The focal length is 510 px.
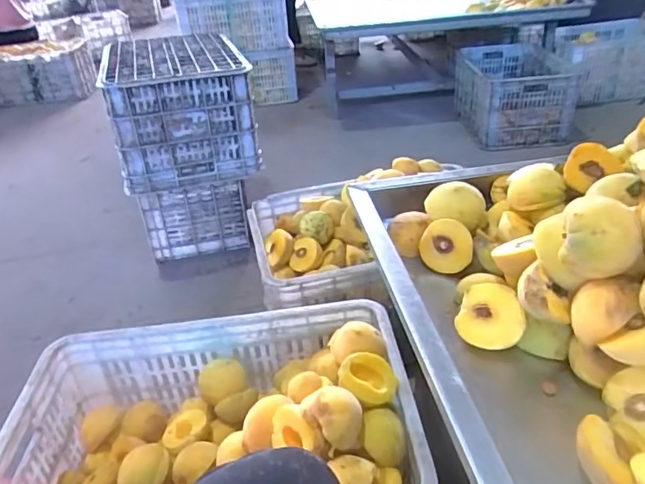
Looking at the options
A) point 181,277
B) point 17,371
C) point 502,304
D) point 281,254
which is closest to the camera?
point 502,304

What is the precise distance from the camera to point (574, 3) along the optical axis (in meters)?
2.07

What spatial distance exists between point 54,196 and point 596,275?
2.03 m

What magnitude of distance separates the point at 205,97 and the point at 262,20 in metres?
1.44

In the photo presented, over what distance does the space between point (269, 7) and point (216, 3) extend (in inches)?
10.67

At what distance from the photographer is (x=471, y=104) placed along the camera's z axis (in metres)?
2.13

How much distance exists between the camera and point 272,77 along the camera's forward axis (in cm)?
260.2

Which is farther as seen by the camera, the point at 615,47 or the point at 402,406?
the point at 615,47

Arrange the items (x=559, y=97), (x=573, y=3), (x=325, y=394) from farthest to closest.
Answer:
1. (x=573, y=3)
2. (x=559, y=97)
3. (x=325, y=394)

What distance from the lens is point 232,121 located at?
1261 millimetres

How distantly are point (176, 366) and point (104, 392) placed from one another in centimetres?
14.6

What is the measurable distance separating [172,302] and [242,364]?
0.58m

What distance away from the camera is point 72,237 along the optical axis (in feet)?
5.81

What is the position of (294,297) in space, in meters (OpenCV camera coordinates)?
(-0.050, 0.100, 0.926)

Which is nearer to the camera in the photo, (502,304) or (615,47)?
(502,304)

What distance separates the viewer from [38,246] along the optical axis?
1.75m

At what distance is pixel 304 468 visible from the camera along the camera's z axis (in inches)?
16.46

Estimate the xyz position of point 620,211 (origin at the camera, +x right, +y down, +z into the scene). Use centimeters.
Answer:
(26.2, -2.7, 44.9)

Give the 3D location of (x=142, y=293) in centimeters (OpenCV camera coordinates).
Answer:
(-49.7, 14.3, 141.3)

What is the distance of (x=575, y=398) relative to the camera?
491mm

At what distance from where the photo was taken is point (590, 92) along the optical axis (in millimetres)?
2372

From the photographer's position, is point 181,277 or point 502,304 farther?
point 181,277

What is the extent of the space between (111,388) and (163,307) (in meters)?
0.50
